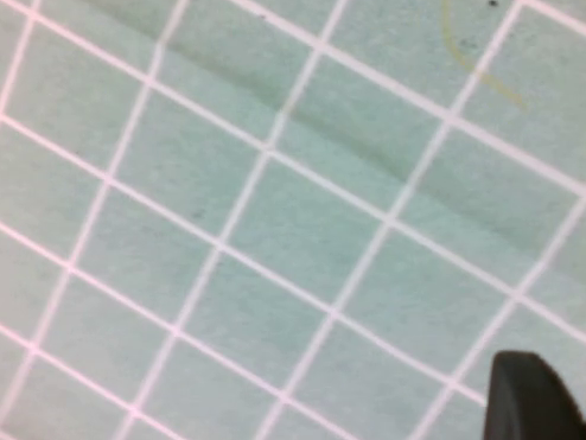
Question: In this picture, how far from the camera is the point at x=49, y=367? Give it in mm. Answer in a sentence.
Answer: Looking through the camera, the point at x=49, y=367 is about 291 mm away.

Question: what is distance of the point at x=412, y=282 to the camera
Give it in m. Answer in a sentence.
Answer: The range from the camera to the point at x=412, y=282 is 0.241 m.

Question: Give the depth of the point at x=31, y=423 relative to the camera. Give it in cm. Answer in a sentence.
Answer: In camera coordinates, the point at x=31, y=423 has a depth of 30.1 cm.

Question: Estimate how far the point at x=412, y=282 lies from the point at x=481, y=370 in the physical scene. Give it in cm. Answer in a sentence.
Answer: From the point at x=481, y=370 to the point at x=412, y=282 it is 3.8 cm.

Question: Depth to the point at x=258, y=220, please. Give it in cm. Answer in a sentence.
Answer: The point at x=258, y=220 sits 25.1 cm from the camera.

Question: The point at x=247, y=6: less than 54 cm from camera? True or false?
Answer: true

